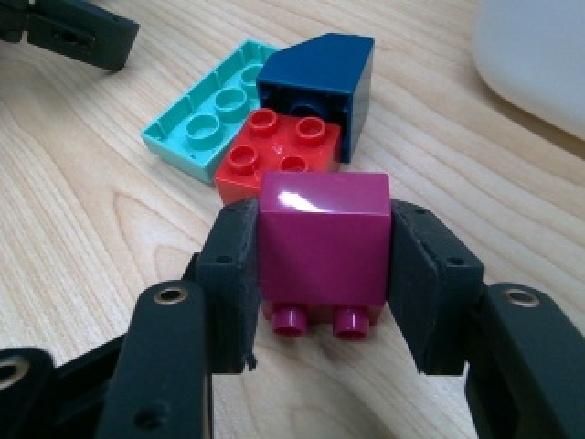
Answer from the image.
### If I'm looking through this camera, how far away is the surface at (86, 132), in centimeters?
16.6 cm.

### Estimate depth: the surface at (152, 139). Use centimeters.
13.8 cm.

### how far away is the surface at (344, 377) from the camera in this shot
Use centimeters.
10.4 cm.

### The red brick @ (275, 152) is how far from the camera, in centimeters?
12.2 cm.

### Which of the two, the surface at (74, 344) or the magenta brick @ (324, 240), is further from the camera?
The surface at (74, 344).

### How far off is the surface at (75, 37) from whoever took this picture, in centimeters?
16.4 cm.

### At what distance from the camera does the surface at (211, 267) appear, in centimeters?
6.9 cm.

